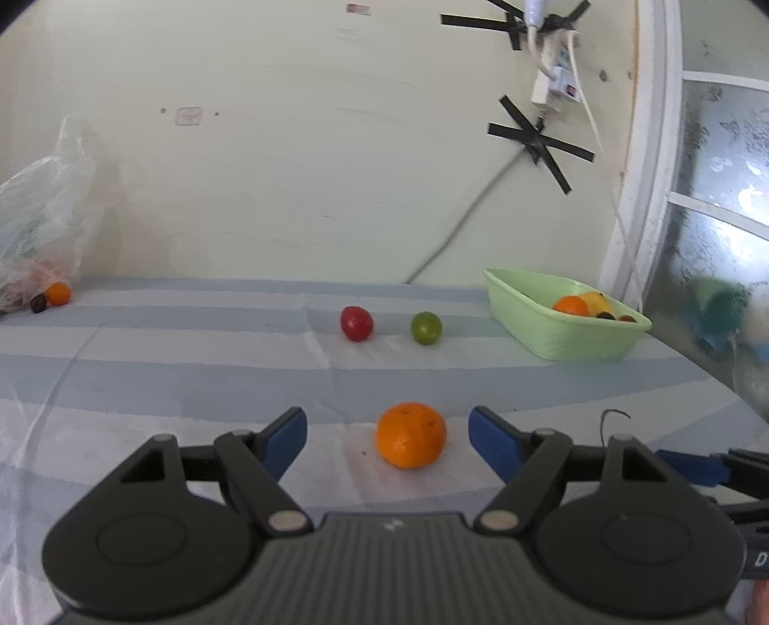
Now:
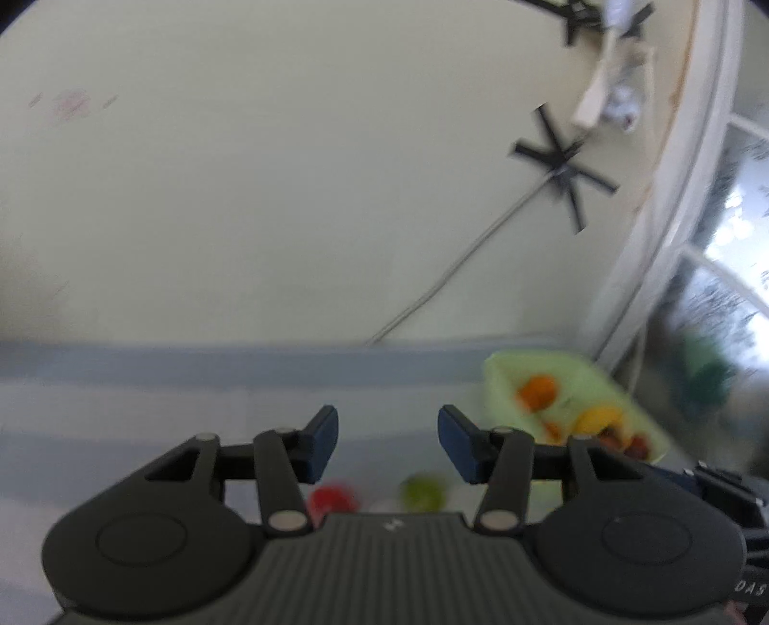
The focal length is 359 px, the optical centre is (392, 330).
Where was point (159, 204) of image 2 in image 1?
[253, 173]
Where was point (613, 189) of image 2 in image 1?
[589, 157]
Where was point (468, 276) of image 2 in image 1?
[475, 228]
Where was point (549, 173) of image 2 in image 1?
[523, 144]
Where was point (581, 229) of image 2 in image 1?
[569, 189]
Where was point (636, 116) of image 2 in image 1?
[576, 86]
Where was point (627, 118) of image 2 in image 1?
[569, 88]
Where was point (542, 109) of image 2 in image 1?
[505, 99]
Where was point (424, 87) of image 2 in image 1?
[414, 95]
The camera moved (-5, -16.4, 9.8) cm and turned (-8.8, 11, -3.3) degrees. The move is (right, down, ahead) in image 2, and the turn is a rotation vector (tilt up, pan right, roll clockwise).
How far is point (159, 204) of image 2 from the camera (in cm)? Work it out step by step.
Same point in image 1: (253, 173)
Lens distortion: too large to triangulate
Depth ≈ 21.8 cm
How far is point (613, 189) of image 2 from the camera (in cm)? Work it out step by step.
Same point in image 1: (589, 157)
Lens distortion: too large to triangulate
Depth ≈ 41.9 cm
